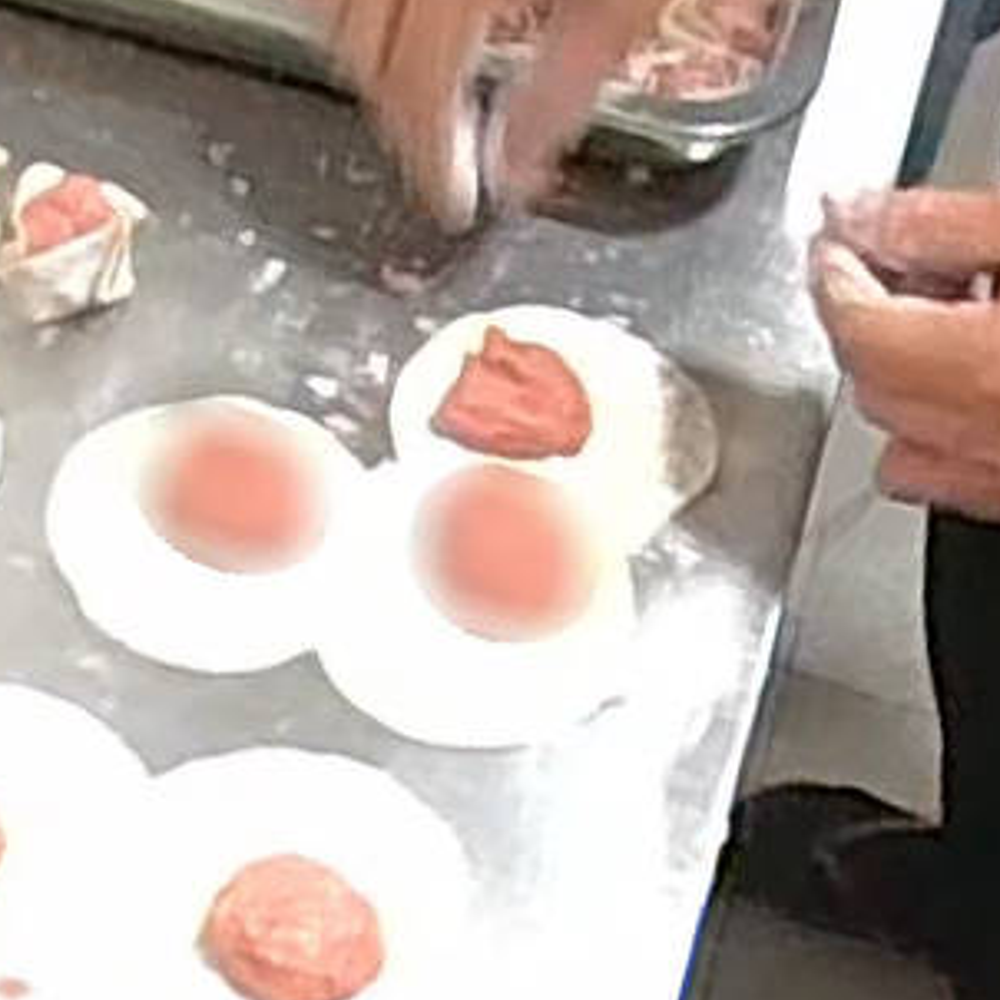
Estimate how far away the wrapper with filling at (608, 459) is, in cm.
61.2
